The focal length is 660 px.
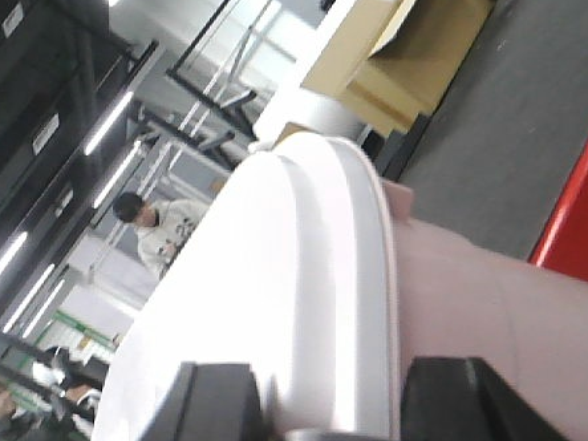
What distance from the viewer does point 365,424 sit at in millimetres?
109

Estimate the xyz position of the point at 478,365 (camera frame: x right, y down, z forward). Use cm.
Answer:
(3.0, 2.3, 10.4)

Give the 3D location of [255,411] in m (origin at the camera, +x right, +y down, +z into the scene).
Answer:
(-0.006, 0.030, 0.102)

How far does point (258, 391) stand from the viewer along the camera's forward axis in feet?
0.350

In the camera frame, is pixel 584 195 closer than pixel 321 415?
No

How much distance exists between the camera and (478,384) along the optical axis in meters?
0.099

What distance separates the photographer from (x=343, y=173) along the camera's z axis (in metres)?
0.153

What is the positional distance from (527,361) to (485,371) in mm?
57

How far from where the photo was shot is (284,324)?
0.424ft

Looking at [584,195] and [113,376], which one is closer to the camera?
[113,376]

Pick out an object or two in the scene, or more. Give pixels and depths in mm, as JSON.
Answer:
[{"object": "lid", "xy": [258, 278], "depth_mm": 156}]

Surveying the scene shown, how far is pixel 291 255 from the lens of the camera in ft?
0.459

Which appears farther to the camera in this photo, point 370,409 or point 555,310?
point 555,310

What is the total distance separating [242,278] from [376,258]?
4.4 centimetres

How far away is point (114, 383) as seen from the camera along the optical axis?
0.231 m

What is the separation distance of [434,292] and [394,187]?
36mm

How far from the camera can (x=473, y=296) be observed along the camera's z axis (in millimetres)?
155
